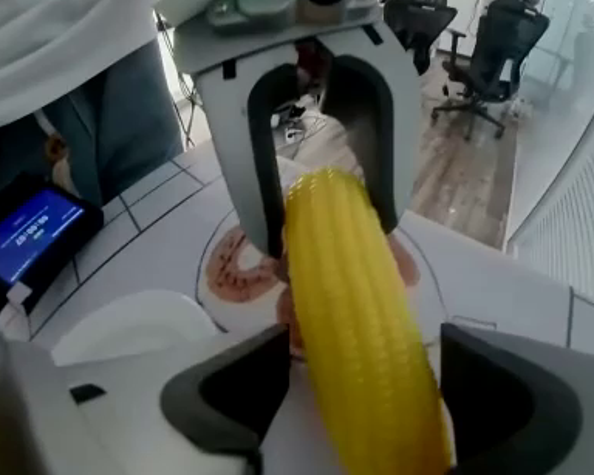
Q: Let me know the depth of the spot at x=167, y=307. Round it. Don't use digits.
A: five inches
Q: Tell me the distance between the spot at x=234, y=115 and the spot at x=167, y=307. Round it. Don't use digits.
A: four inches
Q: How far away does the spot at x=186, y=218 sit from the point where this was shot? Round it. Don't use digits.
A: eight inches
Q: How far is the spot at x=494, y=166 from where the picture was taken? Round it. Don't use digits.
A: forty-four inches
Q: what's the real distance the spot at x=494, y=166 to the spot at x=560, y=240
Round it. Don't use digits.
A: forty inches
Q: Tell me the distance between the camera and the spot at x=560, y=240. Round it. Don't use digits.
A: fifteen inches
